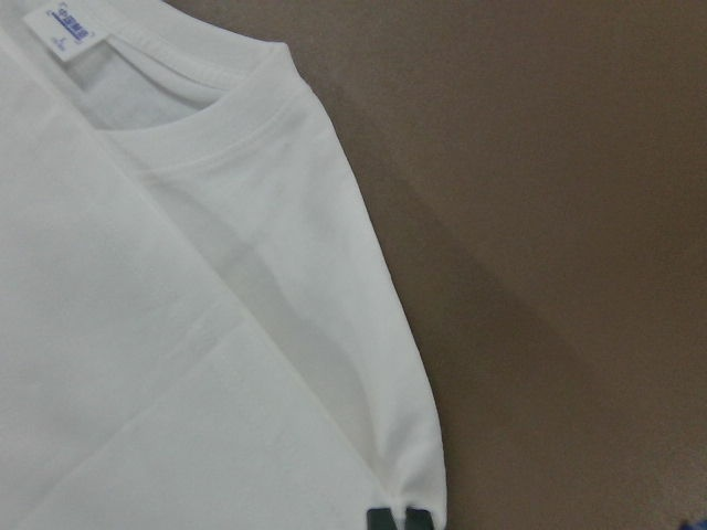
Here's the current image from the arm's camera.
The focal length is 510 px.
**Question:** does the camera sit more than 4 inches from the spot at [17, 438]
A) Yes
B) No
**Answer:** A)

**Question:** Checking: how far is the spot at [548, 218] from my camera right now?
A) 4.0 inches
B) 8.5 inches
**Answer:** B)

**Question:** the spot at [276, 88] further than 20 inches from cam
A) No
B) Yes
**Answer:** A)

